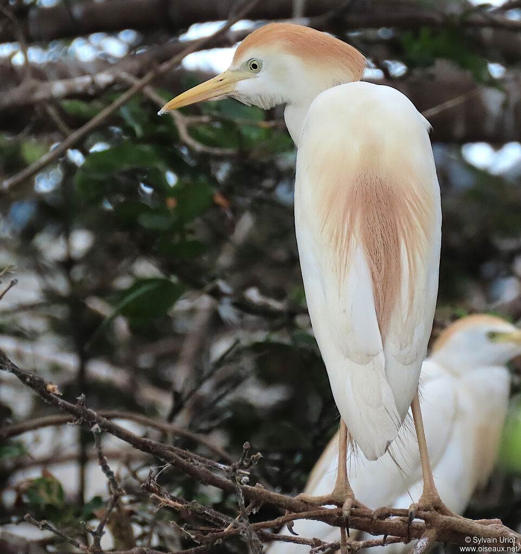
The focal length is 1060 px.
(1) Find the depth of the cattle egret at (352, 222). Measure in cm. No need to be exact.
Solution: 70 centimetres
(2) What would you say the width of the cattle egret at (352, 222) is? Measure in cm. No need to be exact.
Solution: 10 centimetres
